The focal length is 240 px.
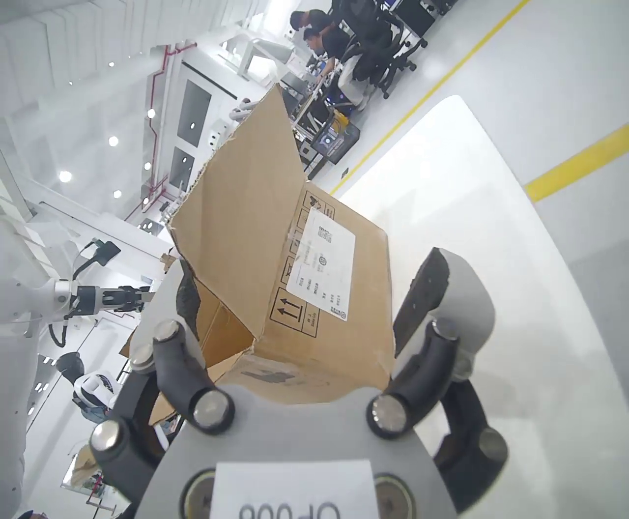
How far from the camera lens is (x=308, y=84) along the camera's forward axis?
2926 mm

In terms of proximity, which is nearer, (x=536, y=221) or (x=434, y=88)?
(x=536, y=221)

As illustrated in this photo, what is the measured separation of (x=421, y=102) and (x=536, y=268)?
2024mm

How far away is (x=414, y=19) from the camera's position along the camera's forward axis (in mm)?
2315

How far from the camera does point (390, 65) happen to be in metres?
2.395

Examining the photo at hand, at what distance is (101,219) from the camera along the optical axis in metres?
4.350

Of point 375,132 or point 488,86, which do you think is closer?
point 488,86

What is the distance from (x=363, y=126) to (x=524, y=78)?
1.731 metres

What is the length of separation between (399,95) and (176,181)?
18.849 ft

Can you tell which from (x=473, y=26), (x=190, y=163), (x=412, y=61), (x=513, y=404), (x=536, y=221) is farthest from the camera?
(x=190, y=163)

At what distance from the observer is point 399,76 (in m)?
2.368

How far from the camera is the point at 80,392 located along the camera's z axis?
202.1 centimetres

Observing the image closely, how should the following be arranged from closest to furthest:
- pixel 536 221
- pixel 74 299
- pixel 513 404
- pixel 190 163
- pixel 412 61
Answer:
pixel 513 404, pixel 536 221, pixel 74 299, pixel 412 61, pixel 190 163

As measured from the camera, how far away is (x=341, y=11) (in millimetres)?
2091

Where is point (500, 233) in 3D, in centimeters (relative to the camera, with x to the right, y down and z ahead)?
(20.0, -2.1, 22.6)

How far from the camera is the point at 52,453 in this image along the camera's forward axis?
3.771 meters

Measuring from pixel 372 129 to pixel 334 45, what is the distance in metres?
1.213

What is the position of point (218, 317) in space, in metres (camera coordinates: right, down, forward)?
(-0.167, 0.125, 0.471)

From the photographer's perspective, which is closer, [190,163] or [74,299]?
[74,299]

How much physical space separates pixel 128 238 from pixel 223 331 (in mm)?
5085

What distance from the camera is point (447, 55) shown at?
169.4 cm

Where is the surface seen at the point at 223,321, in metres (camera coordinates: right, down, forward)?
(-0.158, 0.134, 0.471)

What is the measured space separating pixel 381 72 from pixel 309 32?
975mm
